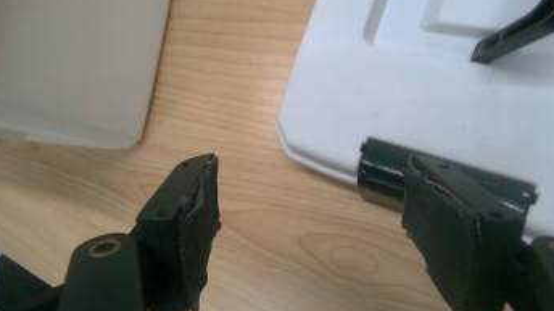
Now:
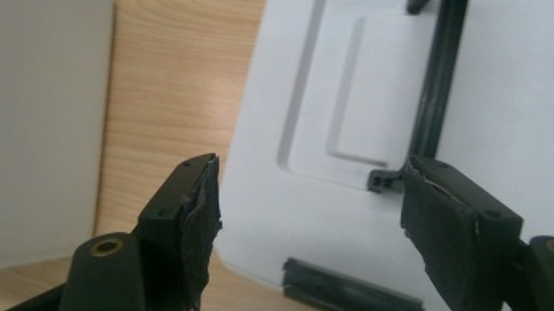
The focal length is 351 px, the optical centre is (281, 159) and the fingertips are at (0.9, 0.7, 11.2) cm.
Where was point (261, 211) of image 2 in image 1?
[340, 89]
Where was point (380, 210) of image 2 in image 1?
[488, 82]
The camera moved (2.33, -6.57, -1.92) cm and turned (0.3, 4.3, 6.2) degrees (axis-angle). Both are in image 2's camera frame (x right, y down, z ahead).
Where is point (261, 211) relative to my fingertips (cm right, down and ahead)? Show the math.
Match in image 1: (340, 89)
Lens distortion: small
Without the rotation = (340, 89) rotated by (-0.3, -4.3, -6.2) degrees = (306, 87)
Parallax in y = 87 - 211 = -124 px
Pixels from centre = 87 - 159 = -72 px
Depth = (focal length * move down - pixels from centre * move ahead) / parallax = (351 * (-6.57) - (-72) * (-1.92)) / (-124) = (-2306.07 - 138.24) / (-124) = -2444.31 / (-124) = 19.7 cm
Right of the camera = (x - centre x) * depth / focal length = (261 - 281) * 19.7 / 351 = -1.1 cm
Down from the camera = (y - centre y) * depth / focal length = (211 - 159) * 19.7 / 351 = 2.9 cm
Offset = (right, down, depth) - fingertips = (-1.1, 2.9, 19.7) - (0.9, 0.7, 11.2) = (-2.0, 2.2, 8.5) cm
Between the fingers? no
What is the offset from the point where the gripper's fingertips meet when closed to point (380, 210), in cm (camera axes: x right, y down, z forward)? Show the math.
Match in image 1: (488, 82)
Lens distortion: small
Without the rotation = (488, 82) rotated by (-0.3, -4.3, -6.2) degrees = (445, 67)
Parallax in y = 67 - 210 = -143 px
Pixels from centre = 67 - 159 = -92 px
Depth = (focal length * move down - pixels from centre * move ahead) / parallax = (351 * (-6.57) - (-92) * (-1.92)) / (-143) = (-2306.07 - 176.64) / (-143) = -2482.71 / (-143) = 17.4 cm
Right of the camera = (x - centre x) * depth / focal length = (380 - 281) * 17.4 / 351 = 4.9 cm
Down from the camera = (y - centre y) * depth / focal length = (210 - 159) * 17.4 / 351 = 2.5 cm
Offset = (right, down, depth) - fingertips = (4.9, 2.5, 17.4) - (0.9, 0.7, 11.2) = (4.0, 1.8, 6.2) cm
Between the fingers? no
